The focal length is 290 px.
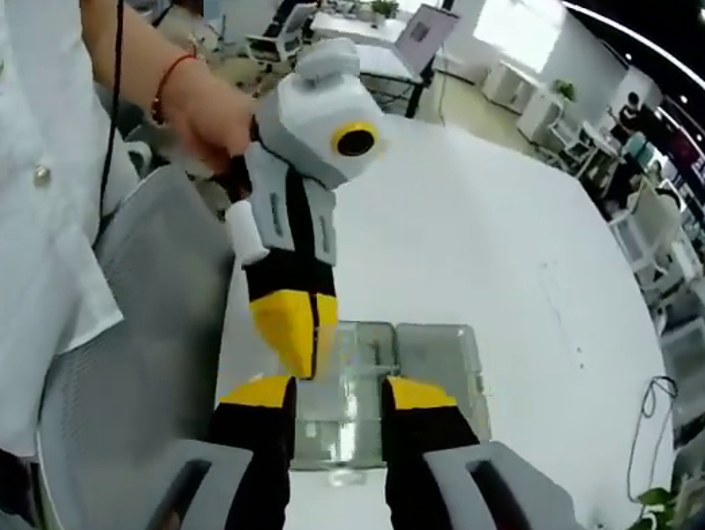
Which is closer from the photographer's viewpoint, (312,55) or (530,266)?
(312,55)

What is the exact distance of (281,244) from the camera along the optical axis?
141 millimetres

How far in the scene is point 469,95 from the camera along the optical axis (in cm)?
351.2

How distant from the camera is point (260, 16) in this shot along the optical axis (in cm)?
258.9

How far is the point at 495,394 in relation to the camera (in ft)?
1.09

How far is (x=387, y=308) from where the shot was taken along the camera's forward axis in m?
0.38

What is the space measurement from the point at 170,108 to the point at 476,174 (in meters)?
0.66

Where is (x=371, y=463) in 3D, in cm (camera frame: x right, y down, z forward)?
(2.1, 19.7, 23.4)

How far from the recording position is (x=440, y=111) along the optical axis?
2.67 m

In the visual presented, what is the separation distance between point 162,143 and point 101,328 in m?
0.83

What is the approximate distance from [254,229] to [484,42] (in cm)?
523.3

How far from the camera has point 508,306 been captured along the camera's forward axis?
16.70 inches

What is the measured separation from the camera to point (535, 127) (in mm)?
2737

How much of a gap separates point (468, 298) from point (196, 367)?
390 mm

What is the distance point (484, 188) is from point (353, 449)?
60.0 centimetres

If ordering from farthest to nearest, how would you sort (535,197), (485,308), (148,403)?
(535,197) → (485,308) → (148,403)

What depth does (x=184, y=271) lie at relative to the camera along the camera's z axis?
282 millimetres

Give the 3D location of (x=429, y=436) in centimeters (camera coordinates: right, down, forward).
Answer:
(2.2, 4.8, 6.8)

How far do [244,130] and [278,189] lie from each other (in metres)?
0.05

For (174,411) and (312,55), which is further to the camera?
(174,411)

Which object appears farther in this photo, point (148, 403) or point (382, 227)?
point (382, 227)

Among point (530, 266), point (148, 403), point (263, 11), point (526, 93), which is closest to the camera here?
point (148, 403)

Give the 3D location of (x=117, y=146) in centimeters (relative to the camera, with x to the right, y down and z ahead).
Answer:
(-21.9, -10.9, 18.2)
